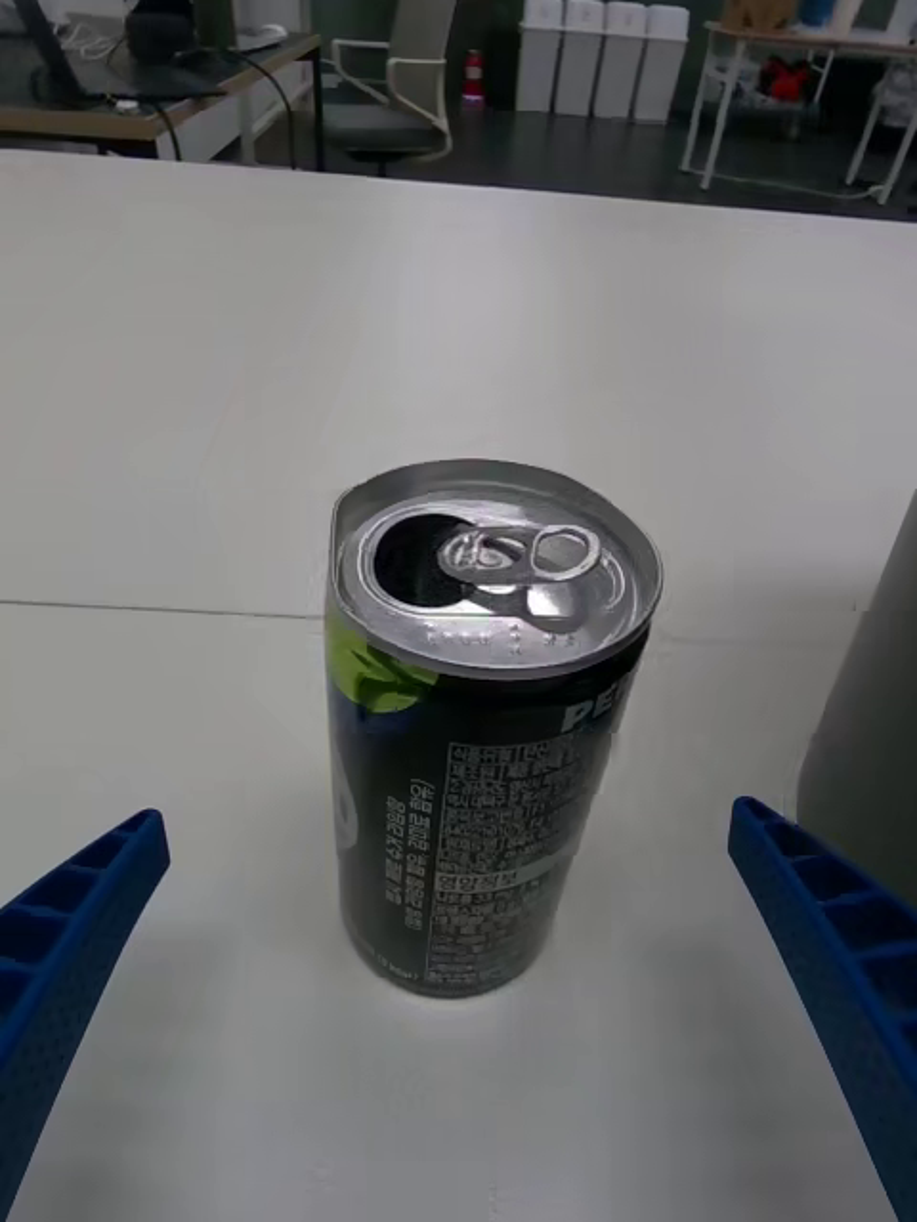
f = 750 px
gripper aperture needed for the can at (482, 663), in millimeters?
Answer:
45 millimeters
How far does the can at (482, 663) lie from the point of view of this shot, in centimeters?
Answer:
9.9 centimeters
